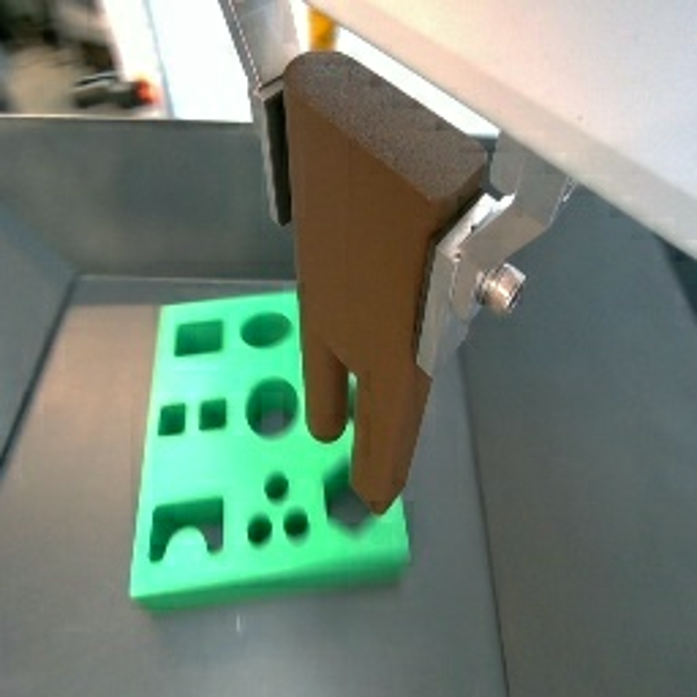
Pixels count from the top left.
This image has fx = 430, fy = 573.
From where the camera is, is the spot at <183, 627> the more distant one compared to the spot at <333, 314>?
a: Yes b: No
=> a
From where this photo was taken, how far away is the spot at <83, 532>?
a: 76.1 cm b: 40.5 cm c: 268.5 cm d: 142.9 cm
=> b
Depth of the spot at <510, 477> from the viewer?
a: 40.7 cm b: 19.7 cm c: 84.4 cm d: 175.0 cm
=> a
Checking: how far is the spot at <442, 505> from my camera right now?
a: 42.5 cm b: 82.1 cm
=> a
the depth at the spot at <589, 200>?
a: 23.6 cm b: 80.1 cm c: 43.4 cm d: 147.6 cm
=> c
Tell me the distance between the camera and the spot at <314, 622>.
a: 22.2 cm b: 37.5 cm
=> b
